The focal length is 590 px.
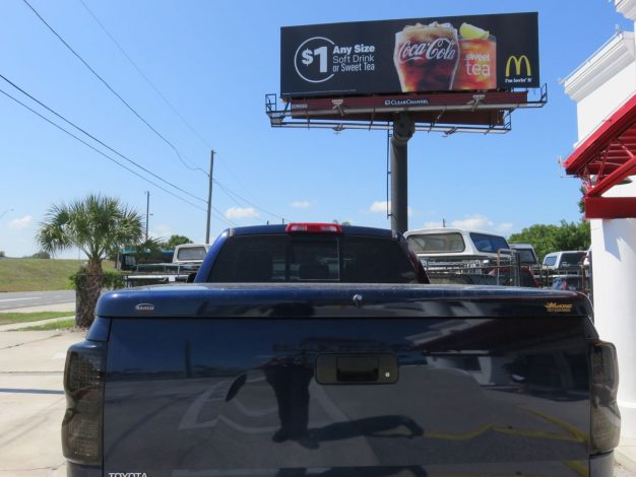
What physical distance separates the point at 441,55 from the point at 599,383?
26321mm

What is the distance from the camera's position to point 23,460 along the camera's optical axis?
572cm

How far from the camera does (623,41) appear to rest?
388 inches

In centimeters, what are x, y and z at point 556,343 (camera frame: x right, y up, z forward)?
(88, -39, 216)

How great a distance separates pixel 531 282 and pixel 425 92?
18.3 m

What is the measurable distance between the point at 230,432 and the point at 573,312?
1330 mm

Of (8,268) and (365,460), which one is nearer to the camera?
(365,460)

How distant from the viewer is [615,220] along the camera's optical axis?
654cm

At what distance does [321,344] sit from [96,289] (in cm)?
1641

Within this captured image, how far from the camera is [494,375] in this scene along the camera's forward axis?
6.91 ft

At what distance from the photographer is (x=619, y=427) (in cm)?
226

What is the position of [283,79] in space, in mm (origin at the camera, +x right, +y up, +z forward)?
(-1608, 7513, 27642)

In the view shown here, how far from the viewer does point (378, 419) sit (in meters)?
2.05

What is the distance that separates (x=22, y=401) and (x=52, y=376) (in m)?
2.03

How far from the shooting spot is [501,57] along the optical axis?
86.2 feet

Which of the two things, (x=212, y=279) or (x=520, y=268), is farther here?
(x=520, y=268)

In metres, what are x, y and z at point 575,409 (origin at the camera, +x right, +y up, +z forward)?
(0.94, -0.62, 2.13)

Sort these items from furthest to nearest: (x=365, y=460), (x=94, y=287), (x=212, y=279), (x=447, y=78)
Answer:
1. (x=447, y=78)
2. (x=94, y=287)
3. (x=212, y=279)
4. (x=365, y=460)

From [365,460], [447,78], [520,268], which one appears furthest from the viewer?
[447,78]

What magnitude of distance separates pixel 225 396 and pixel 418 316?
739 mm

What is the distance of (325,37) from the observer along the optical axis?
89.9 ft

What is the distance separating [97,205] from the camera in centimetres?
1774
